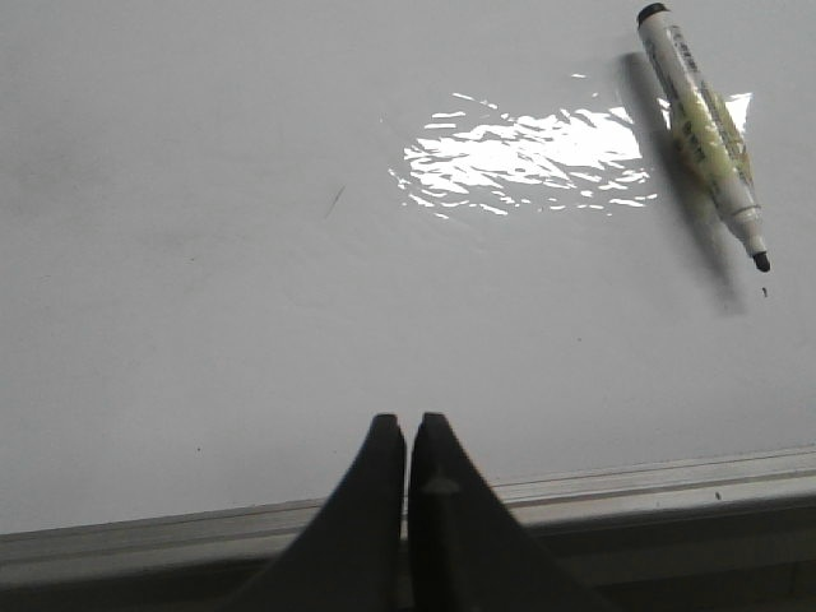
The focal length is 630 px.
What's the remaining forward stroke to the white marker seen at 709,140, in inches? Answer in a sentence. The approach depth from the fingertips to the white marker seen at 709,140 is about 6.6 inches.
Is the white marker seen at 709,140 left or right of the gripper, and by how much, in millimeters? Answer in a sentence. The arm's lateral step to align the jaws with the white marker seen at 709,140 is 127 millimeters to the right.
